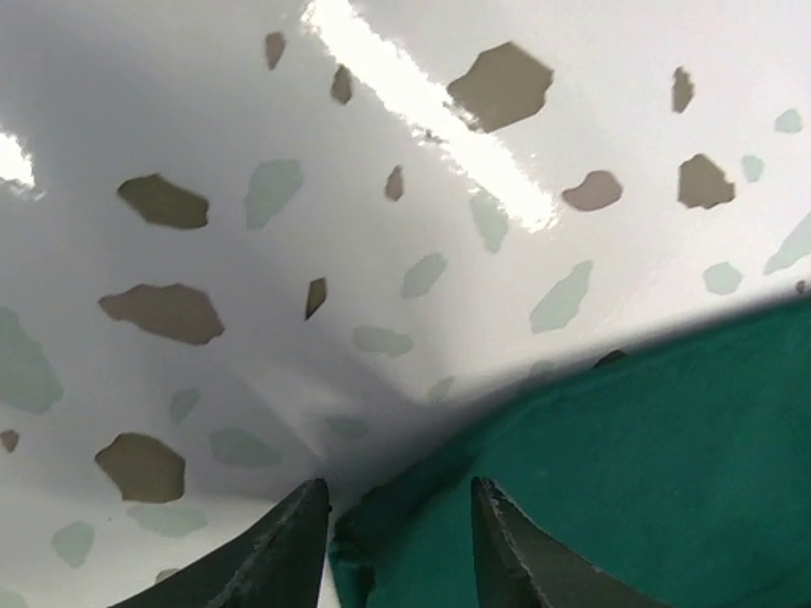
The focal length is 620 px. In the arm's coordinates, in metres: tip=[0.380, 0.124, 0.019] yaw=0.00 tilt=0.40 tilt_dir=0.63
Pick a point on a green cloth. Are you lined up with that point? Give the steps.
Green cloth: at (737, 465)
Spot straight below the gripper: (399, 483)
Gap right in the picture ≈ 0.119 m
Gap up in the picture ≈ -0.033 m (measured in the arm's xy plane; from this camera angle, the point appears above the landing spot)
Picture right, in the arm's axes = (cos(yaw), sin(yaw)) = (cos(0.00), sin(0.00)) = (1.000, 0.000)
Picture up, in the arm's axes = (-sin(yaw), cos(yaw)) = (0.000, 1.000)
Move = gap right * picture right + gap up * picture up = 0.119 * (1.000, 0.000) + (-0.033) * (0.000, 1.000) = (0.119, -0.033) m
Target = tip + move = (0.380, 0.124) + (0.119, -0.033) = (0.499, 0.091) m
Distance to move = sqrt(0.119^2 + (-0.033)^2) = 0.123 m
Lined up (within 0.02 m)? 0.123 >= 0.02, so no
